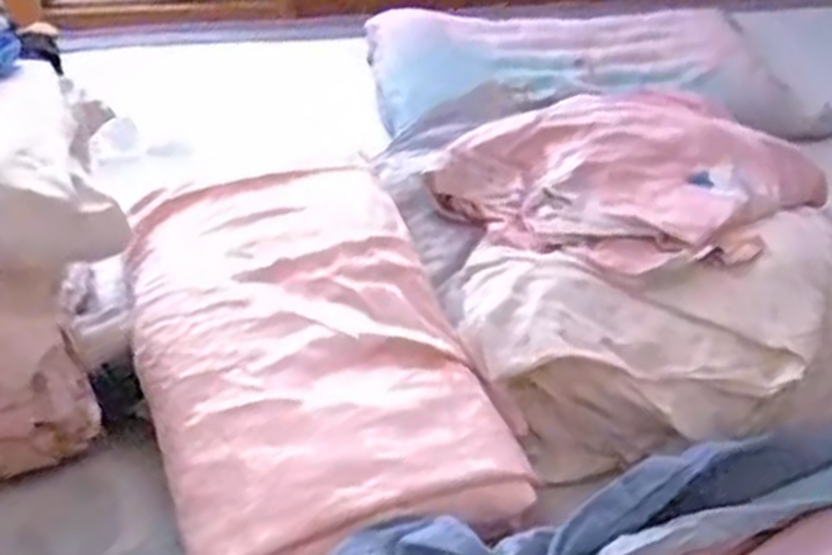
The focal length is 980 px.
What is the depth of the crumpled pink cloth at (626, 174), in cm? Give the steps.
Opposite edges: (431, 197), (821, 173)
Real span: about 43.2 cm
Apparent span = sqrt((821 - 431)^2 + (197 - 173)^2) = 391 px
Distance = focal length * real span / apparent span = 980 * 43.2 / 391 = 108.3 cm
